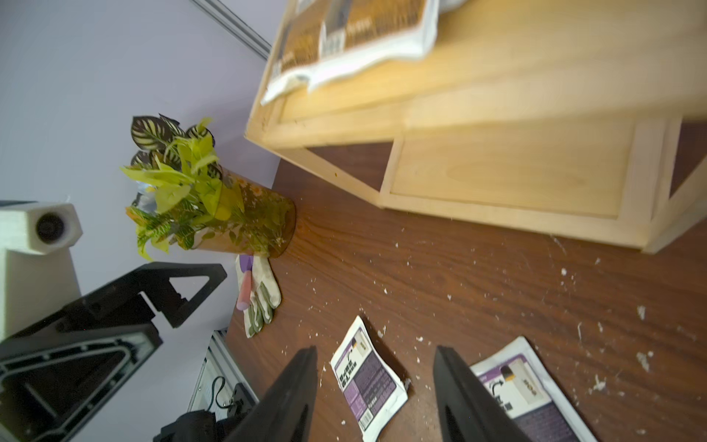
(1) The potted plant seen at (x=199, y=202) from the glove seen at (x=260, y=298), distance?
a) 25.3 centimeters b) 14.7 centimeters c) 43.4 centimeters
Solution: a) 25.3 centimeters
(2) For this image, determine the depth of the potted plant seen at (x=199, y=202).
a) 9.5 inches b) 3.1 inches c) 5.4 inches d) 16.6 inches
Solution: d) 16.6 inches
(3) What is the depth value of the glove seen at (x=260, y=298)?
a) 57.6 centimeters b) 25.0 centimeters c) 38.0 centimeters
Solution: a) 57.6 centimeters
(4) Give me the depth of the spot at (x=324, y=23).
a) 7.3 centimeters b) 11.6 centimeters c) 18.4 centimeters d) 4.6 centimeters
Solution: c) 18.4 centimeters
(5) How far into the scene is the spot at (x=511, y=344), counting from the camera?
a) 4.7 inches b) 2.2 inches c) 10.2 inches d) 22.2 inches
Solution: c) 10.2 inches
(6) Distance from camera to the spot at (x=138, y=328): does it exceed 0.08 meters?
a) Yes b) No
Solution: a) Yes
